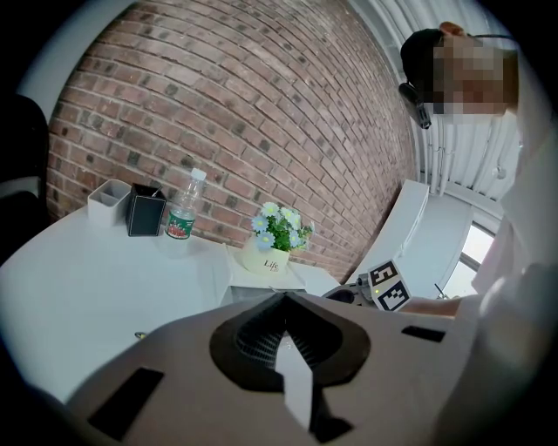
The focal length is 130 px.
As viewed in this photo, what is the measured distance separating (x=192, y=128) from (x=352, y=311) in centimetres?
53.0

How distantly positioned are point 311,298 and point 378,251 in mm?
1361

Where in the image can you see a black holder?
[146,214]

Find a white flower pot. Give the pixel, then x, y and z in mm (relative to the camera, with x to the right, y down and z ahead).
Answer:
(264, 255), at (-37, 69, 301)

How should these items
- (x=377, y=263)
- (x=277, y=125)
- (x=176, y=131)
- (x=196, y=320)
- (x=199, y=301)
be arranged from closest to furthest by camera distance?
(x=196, y=320), (x=199, y=301), (x=176, y=131), (x=277, y=125), (x=377, y=263)

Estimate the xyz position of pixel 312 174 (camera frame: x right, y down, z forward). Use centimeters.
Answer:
(14.8, -24.1, 57.5)

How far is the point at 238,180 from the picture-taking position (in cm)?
44.2

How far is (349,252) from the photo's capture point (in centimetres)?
108.9

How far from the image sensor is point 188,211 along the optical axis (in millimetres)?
263

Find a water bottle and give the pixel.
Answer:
(181,218)

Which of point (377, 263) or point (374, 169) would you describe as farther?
point (377, 263)

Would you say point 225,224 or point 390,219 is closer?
point 225,224

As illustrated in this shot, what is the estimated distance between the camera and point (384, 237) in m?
1.078

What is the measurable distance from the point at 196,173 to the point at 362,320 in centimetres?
34.6

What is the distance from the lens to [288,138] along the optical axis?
0.452m

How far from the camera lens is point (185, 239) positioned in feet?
0.931

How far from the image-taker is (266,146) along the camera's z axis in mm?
432

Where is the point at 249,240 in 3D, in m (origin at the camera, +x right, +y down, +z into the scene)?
(-0.078, 0.037, 0.326)

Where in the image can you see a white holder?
(108, 202)

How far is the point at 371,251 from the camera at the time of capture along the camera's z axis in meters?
1.129

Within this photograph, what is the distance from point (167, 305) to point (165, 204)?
0.257m
